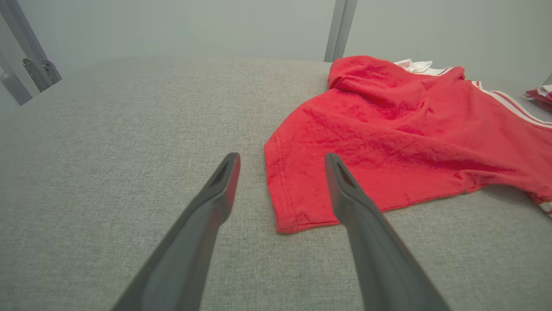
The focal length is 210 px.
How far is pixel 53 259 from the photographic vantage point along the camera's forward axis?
0.428ft

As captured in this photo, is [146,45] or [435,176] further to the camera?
[146,45]

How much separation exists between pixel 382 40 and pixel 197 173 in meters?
0.77

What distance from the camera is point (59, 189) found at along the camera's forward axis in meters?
0.16

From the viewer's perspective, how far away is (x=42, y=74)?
62.2cm

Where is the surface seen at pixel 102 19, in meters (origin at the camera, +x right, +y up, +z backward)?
(-0.488, 0.368, -0.569)

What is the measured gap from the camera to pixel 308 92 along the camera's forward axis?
11.61 inches

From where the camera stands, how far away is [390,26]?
2.183 ft

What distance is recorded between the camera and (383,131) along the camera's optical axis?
20.4 cm

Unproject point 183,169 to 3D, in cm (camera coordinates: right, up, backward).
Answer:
(-8.1, -1.7, -18.6)

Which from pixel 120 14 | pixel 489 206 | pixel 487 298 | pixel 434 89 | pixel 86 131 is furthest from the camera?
pixel 120 14

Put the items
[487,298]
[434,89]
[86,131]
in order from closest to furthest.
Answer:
[487,298] < [86,131] < [434,89]

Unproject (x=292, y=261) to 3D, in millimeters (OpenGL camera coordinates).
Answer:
(11, -76, -143)

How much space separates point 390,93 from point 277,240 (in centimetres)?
22.1

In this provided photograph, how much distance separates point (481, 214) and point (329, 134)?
14.8 centimetres

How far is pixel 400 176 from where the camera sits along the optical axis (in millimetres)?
193

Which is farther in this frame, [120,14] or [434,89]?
[120,14]

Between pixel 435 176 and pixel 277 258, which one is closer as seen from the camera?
pixel 277 258

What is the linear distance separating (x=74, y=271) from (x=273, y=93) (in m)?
0.26

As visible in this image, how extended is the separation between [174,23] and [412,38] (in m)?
0.76

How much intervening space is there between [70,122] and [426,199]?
36.6 centimetres

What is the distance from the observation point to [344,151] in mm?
205

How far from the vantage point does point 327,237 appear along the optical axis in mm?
155
